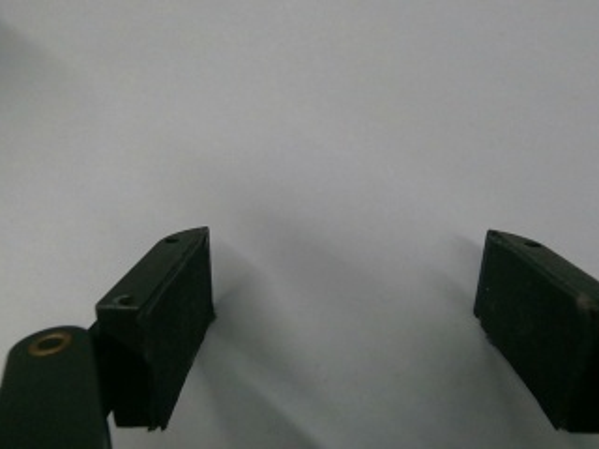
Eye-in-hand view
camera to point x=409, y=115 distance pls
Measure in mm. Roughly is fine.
139 millimeters.

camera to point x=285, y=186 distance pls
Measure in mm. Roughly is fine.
125 millimeters.

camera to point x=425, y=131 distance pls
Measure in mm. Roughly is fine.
135 millimeters.

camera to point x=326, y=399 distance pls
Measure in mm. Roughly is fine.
95 millimeters.

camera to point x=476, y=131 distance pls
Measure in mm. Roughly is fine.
135 millimeters.

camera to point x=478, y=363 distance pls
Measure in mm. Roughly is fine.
98 millimeters.

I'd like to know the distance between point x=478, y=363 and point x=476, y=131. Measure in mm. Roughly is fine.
76 millimeters.

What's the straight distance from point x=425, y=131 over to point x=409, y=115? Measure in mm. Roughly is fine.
9 millimeters.

